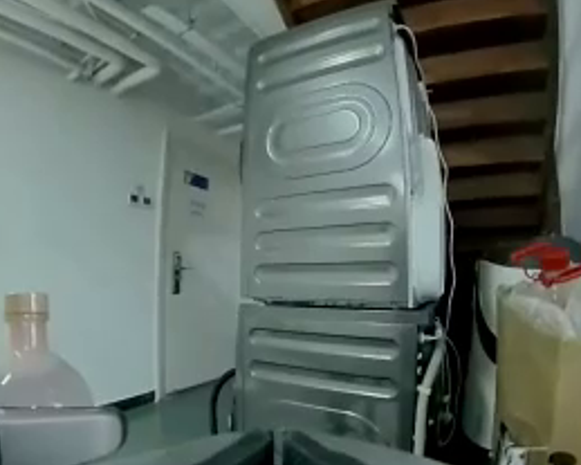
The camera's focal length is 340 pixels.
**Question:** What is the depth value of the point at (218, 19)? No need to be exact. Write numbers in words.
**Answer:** six feet

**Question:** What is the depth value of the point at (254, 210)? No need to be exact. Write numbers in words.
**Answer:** three feet

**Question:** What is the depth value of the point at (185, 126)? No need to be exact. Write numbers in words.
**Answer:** nine feet

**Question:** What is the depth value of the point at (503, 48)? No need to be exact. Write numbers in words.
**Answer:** five feet

